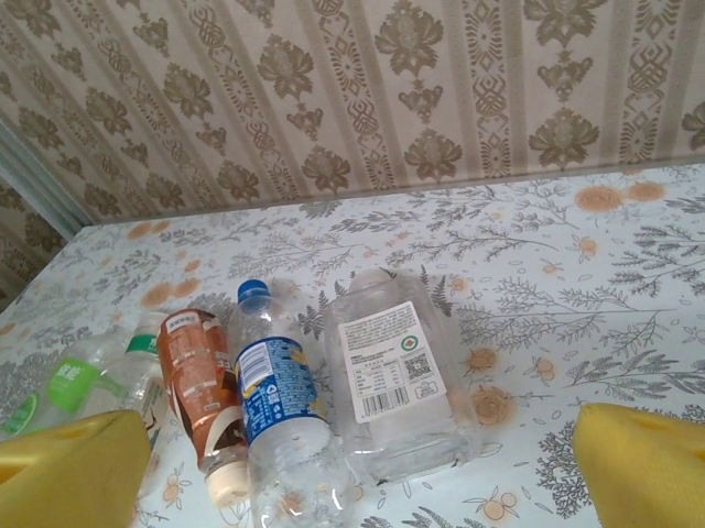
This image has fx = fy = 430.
### Estimate the position of the label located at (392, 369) with respect to the gripper's fingertips: three numbers x, y, z in centimetres, camera axes x right, y down, z forward.
(2.4, 3.6, 19.8)

### Assuming the axes x right, y down, z forward, what is the location of the bottle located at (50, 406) in centimetres relative to the camera?
(-25.8, 12.1, 35.9)

